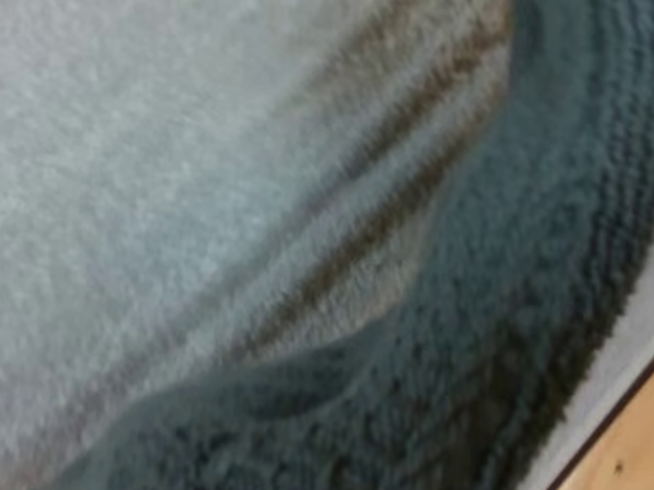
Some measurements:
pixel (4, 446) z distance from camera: 0.370 m
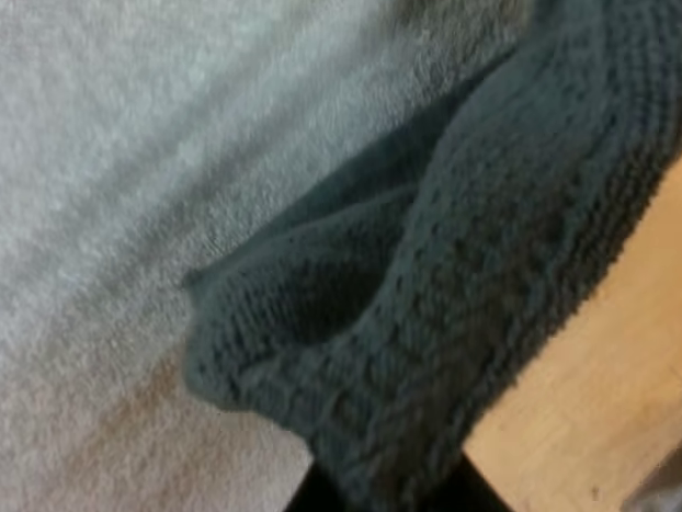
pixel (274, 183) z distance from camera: 0.306 m
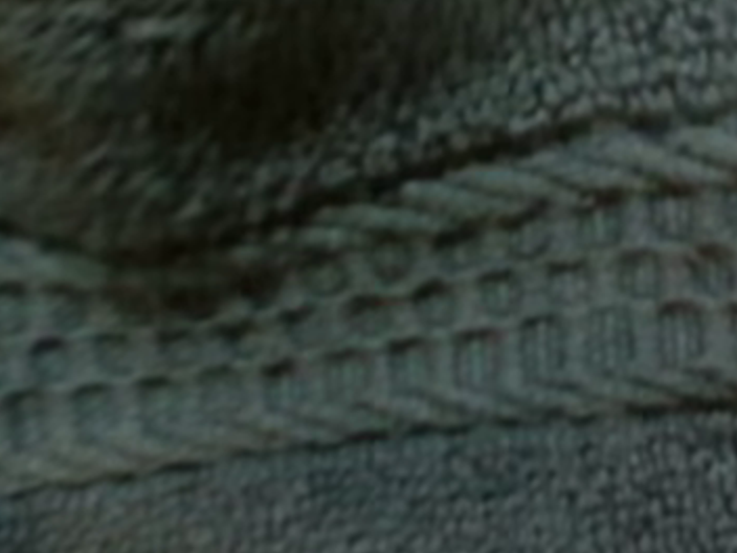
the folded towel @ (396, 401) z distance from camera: 0.117 m
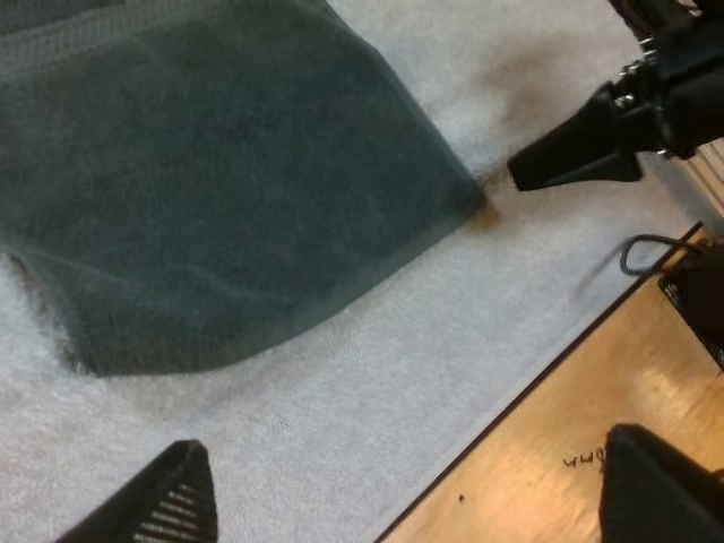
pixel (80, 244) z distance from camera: 0.374 m
